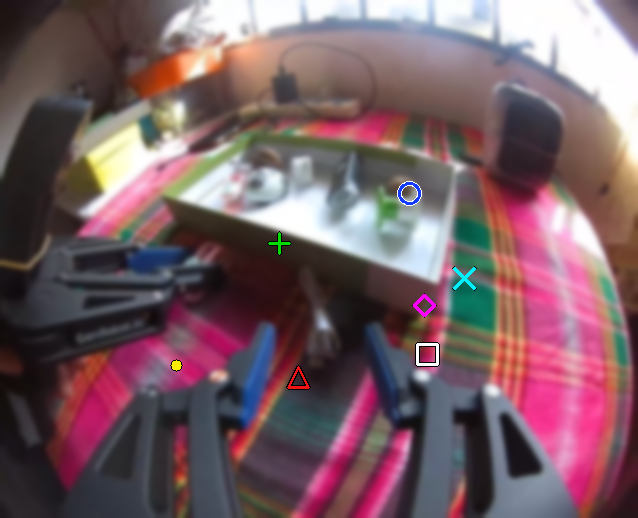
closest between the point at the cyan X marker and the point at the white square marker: point at the white square marker
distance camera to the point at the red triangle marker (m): 0.12
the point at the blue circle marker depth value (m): 0.19
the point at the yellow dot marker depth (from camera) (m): 0.13
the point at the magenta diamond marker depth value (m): 0.13
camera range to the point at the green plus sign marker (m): 0.15
